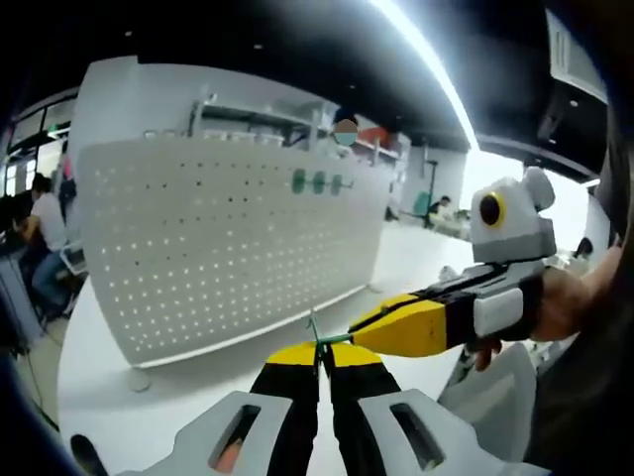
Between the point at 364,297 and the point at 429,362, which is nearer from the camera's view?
the point at 429,362

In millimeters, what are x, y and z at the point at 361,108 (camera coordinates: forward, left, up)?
(3365, -784, 2541)

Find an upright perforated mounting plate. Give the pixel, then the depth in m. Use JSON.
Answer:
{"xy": [228, 238], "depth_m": 0.311}

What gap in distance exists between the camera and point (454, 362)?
346mm

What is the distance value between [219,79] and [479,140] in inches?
195.34

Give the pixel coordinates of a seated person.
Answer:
(48, 212)

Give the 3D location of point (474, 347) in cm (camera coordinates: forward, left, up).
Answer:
(9.0, -9.4, -6.4)

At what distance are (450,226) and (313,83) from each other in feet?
10.640

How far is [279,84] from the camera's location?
2.475 meters

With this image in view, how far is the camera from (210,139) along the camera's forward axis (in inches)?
9.47

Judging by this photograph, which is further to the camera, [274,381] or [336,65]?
[336,65]

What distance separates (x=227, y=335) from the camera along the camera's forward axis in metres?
0.359

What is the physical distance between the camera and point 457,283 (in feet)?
0.397

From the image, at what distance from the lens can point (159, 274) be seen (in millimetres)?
242

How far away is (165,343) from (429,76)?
3.700 m

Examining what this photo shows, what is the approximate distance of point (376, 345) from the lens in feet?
0.305

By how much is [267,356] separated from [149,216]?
0.319 m

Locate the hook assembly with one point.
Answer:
(320, 340)

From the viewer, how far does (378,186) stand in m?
0.570

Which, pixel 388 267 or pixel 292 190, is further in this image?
pixel 388 267
